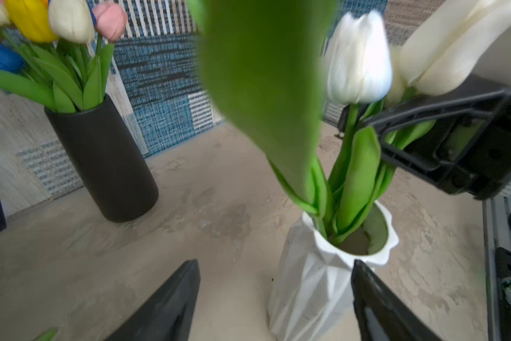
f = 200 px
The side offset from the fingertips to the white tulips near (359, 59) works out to 4.2 cm right.
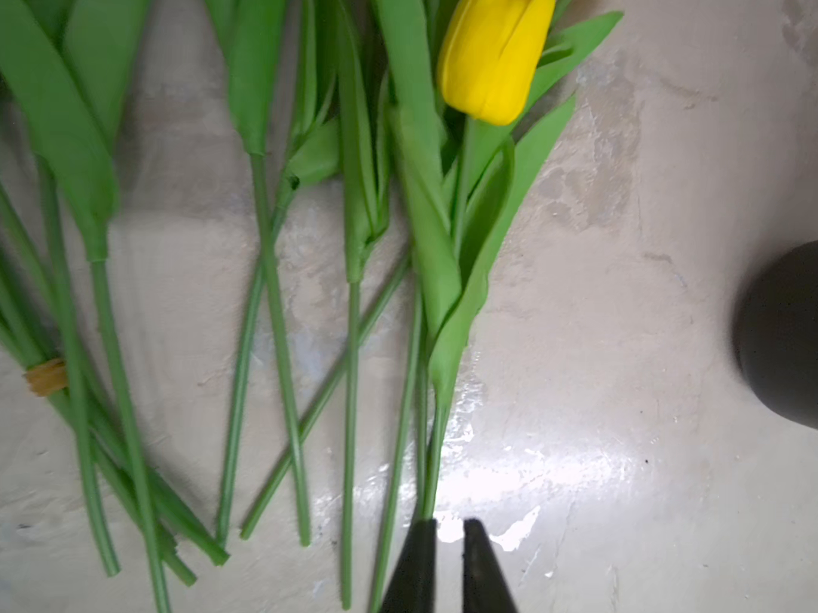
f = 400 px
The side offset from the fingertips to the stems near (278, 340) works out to 7.3 cm left.
